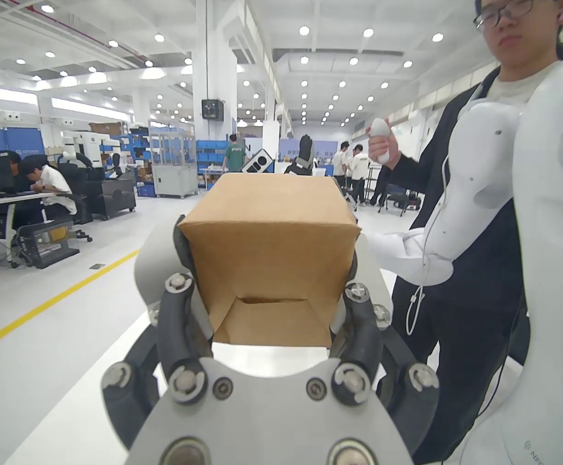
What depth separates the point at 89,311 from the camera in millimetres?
1588

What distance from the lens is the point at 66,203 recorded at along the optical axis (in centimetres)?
264.8

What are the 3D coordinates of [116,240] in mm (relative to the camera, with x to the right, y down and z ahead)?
(-2333, 117, 2972)

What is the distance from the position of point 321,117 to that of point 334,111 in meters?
0.454

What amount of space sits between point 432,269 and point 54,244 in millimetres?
3455

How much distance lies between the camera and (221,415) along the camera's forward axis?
0.172ft

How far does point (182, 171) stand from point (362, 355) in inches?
257.89

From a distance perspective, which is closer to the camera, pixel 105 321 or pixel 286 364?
pixel 286 364

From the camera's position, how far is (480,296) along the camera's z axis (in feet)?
1.764

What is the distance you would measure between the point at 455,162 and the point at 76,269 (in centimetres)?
306.4

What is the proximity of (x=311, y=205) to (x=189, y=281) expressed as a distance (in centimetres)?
6.4

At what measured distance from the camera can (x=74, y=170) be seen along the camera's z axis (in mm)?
3134

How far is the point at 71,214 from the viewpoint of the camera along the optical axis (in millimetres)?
2720

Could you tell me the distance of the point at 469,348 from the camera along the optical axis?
1.917 ft

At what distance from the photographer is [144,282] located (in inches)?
3.18

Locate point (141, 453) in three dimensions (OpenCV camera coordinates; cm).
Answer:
(-3.2, 5.0, 4.4)

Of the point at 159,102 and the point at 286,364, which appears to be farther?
the point at 159,102

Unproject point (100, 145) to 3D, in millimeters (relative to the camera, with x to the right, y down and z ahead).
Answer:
(-3276, -1578, 3739)

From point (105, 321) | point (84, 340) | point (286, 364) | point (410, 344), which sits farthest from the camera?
point (105, 321)

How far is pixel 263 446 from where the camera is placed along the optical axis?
48 mm

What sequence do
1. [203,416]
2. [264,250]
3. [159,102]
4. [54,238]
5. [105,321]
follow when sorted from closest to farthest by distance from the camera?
1. [203,416]
2. [264,250]
3. [105,321]
4. [54,238]
5. [159,102]

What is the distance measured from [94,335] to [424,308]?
1.898m

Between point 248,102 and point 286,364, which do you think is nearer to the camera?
point 286,364
